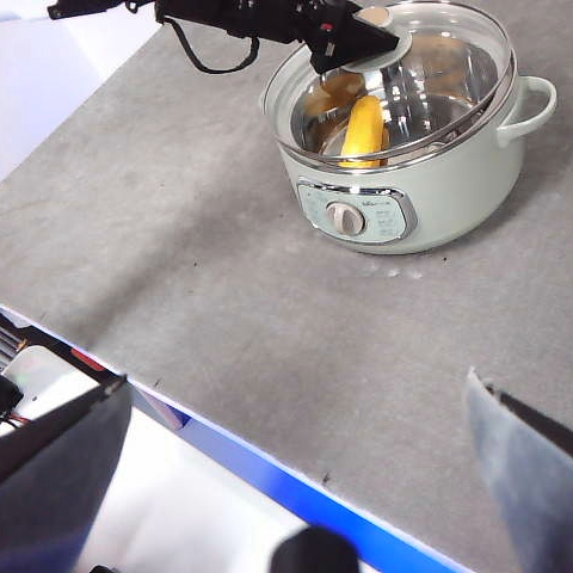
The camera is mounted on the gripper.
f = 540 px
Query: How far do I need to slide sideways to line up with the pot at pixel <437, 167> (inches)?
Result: Estimate: 4.3 inches right.
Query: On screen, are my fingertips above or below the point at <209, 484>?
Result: In the frame, the fingertips are above the point at <209, 484>.
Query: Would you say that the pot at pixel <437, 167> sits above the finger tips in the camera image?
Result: Yes.
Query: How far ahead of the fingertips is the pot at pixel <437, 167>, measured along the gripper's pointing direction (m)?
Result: 0.360 metres along the approach axis.
